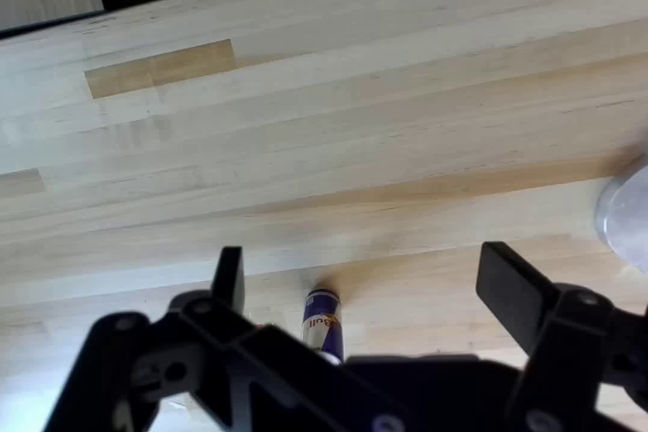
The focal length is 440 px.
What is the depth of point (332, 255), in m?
0.59
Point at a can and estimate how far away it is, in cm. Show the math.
Pixel: (322, 318)
Edges: (302, 324), (341, 321)
Span in pixels = √((341 - 302)² + (324 - 321)²) = 39 px
Physical span ≈ 5.2 cm
Depth = focal length × physical span / span in pixels = 440 × 5.2 / 39 = 58.7 cm
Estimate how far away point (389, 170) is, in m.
0.54
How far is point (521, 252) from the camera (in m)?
0.56
